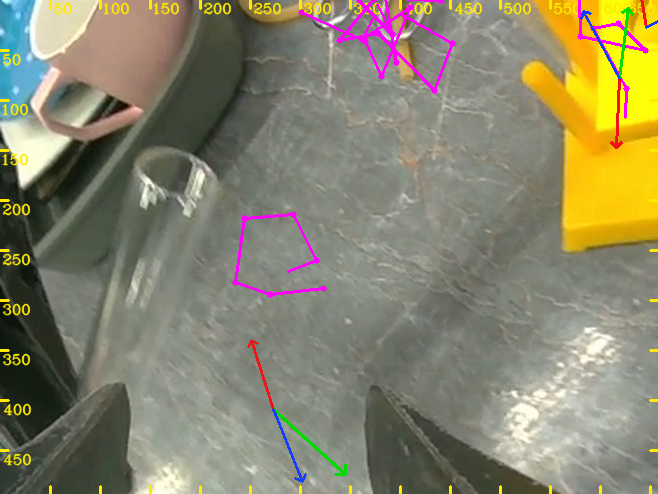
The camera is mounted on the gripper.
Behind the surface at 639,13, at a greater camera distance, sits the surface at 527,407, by 6.7 centimetres.
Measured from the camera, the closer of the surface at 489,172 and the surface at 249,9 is the surface at 489,172.
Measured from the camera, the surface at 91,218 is 44.1 centimetres away.
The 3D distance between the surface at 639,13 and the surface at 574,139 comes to 8.2 centimetres.
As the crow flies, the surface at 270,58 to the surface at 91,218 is 15.6 centimetres.
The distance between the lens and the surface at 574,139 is 30.1 centimetres.
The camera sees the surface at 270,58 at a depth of 45.4 centimetres.
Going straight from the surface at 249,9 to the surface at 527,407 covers 32.3 centimetres.
